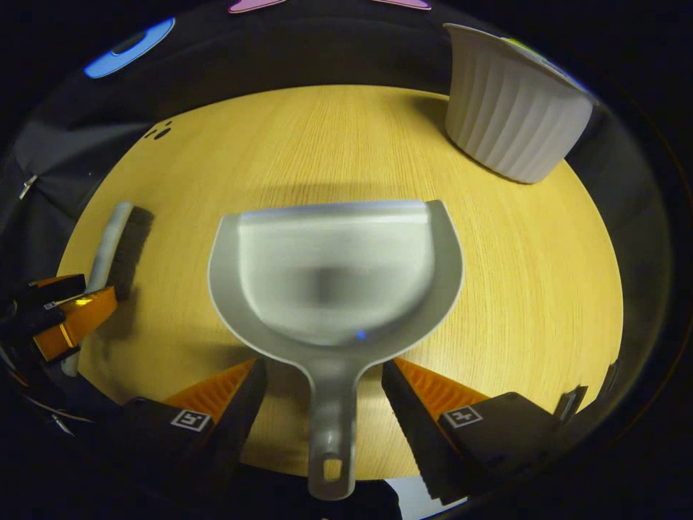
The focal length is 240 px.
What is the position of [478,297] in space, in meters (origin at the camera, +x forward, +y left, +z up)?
(0.202, -0.133, -0.041)

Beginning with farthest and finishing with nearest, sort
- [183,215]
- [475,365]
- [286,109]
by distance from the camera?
[286,109] → [183,215] → [475,365]

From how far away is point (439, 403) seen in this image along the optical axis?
0.089m

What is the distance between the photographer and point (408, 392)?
0.104m

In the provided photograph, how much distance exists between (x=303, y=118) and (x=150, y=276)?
36.7cm

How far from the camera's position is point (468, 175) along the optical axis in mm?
265

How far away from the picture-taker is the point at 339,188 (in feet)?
0.836

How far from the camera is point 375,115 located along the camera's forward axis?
0.322 metres

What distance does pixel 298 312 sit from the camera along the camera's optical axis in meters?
0.189

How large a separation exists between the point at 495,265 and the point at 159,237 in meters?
0.417

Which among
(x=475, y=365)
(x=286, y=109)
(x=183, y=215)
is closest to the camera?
(x=475, y=365)

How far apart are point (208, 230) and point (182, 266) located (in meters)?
0.058

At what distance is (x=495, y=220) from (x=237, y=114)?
0.507 metres

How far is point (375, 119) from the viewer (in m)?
0.315

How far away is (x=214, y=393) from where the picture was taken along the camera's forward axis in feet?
0.294

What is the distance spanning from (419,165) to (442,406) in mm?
292

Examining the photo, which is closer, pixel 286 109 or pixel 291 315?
pixel 291 315

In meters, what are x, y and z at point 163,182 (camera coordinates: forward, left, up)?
(0.281, 0.306, 0.156)

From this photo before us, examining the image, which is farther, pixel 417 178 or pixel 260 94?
pixel 260 94

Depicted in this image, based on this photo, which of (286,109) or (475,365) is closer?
(475,365)

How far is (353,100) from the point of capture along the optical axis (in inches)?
13.68

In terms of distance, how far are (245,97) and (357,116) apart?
32.1 centimetres

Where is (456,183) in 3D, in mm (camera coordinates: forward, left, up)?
(259, -143, 110)
